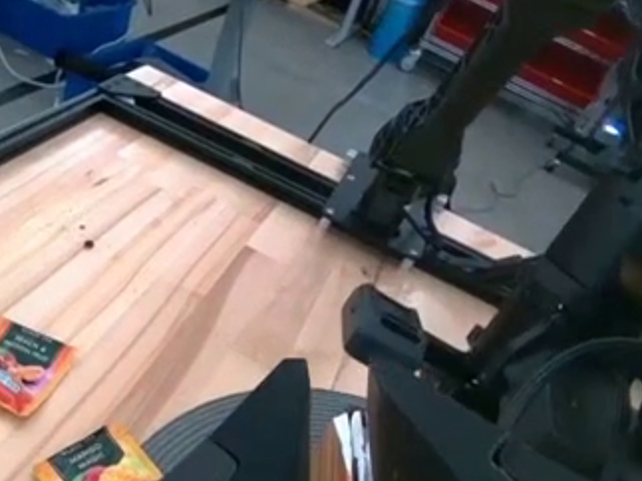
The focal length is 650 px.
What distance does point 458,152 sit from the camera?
0.685 m

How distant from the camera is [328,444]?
17.15 inches

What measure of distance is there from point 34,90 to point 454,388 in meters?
2.573

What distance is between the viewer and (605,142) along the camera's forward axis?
163.39 inches

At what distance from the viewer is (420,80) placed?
14.896 feet

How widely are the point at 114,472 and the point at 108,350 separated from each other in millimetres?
116

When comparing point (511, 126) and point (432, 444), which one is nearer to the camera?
point (432, 444)

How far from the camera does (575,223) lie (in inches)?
11.70

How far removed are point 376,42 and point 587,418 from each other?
467.4 cm

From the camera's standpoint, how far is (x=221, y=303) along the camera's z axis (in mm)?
589

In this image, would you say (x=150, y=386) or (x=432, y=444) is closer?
(x=432, y=444)

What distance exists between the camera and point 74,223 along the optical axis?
0.597 metres

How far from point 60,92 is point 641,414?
8.121ft

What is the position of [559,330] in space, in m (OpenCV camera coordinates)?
(0.104, 0.040, 0.286)

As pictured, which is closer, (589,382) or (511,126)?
(589,382)

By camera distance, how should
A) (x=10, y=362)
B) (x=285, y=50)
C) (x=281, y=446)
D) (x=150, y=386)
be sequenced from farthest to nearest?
(x=285, y=50), (x=150, y=386), (x=10, y=362), (x=281, y=446)

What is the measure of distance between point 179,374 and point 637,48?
1.233ft

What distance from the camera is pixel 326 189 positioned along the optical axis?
0.810 meters

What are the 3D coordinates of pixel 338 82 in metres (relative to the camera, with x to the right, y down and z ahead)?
(0.098, -0.934, 3.905)

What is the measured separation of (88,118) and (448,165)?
0.422m

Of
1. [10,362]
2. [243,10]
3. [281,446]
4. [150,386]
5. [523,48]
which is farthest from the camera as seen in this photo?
[243,10]

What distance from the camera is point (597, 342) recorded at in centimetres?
26.9

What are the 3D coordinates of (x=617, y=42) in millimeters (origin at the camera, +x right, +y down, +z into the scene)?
(1818, -1214, 4149)
